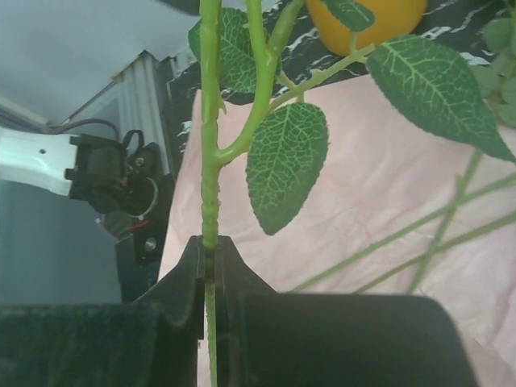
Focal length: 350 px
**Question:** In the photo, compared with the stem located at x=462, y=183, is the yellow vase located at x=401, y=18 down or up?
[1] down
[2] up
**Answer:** [2]

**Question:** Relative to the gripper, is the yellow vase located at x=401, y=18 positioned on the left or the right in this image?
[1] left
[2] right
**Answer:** [2]

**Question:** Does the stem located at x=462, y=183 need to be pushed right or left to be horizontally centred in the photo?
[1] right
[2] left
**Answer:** [2]

